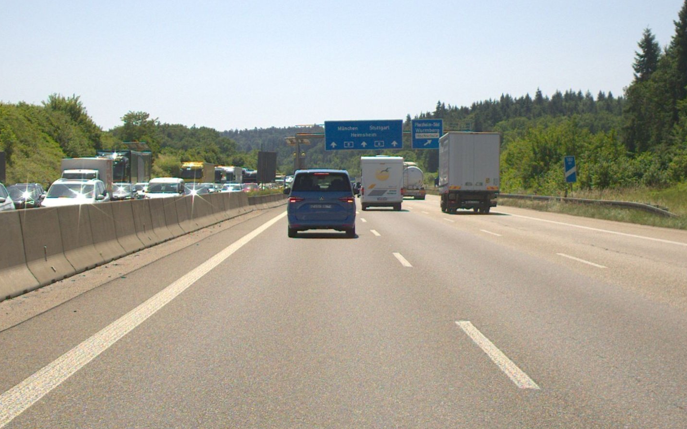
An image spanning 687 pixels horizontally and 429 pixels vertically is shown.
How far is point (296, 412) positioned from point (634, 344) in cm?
559

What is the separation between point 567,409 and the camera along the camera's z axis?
11.2 m

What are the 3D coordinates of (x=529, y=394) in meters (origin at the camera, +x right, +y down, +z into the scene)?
(1.33, 1.28, 11.87)

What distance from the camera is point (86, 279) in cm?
2531

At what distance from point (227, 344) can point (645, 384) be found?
14.6ft

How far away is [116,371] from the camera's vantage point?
13138 mm

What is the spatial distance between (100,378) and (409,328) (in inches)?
202

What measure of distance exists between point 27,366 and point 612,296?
10724mm

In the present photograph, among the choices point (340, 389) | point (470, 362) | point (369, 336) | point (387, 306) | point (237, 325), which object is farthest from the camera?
point (387, 306)

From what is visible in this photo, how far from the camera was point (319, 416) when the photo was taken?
421 inches

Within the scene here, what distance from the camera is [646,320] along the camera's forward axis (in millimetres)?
18257

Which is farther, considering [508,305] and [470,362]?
[508,305]

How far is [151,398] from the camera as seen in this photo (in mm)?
11484

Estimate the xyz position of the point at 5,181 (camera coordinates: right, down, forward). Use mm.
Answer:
(-8640, -846, 42254)

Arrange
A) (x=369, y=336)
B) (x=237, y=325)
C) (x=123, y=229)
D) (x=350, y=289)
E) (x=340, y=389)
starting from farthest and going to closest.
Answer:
(x=123, y=229) → (x=350, y=289) → (x=237, y=325) → (x=369, y=336) → (x=340, y=389)

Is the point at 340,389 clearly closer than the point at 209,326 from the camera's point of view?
Yes

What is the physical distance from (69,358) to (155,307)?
5616 mm

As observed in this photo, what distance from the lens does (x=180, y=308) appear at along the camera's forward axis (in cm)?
1961

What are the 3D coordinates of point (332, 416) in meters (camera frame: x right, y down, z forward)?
(-0.07, 1.29, 10.67)

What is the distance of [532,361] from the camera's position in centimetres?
1402

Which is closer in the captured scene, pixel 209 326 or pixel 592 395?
pixel 592 395

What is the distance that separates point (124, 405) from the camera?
11.2 meters

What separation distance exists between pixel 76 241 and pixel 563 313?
1073 centimetres
